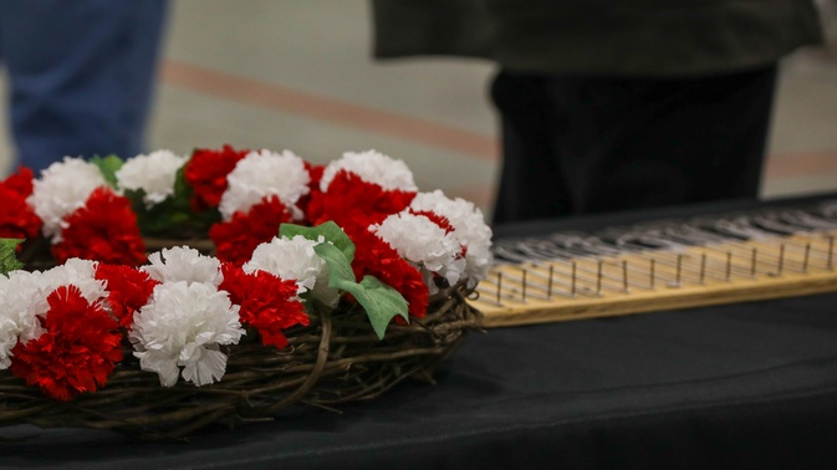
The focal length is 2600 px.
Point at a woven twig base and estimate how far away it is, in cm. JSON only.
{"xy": [6, 400], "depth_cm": 172.6}
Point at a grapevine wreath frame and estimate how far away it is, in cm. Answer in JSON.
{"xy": [131, 389], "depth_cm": 172.6}
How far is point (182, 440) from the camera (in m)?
1.75
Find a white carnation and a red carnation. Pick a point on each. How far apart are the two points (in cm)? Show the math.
White carnation: at (185, 332), depth ≈ 170.1 cm
Red carnation: at (71, 347), depth ≈ 169.8 cm
Offset across the image ≈ 7.5 cm
Depth offset = 170.1 − 169.8 = 0.3 cm
Total distance = √(offset across the image² + depth offset²) = √(7.5² + 0.3²) = 7.5 cm
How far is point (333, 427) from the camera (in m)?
1.78
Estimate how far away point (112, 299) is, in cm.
174.0
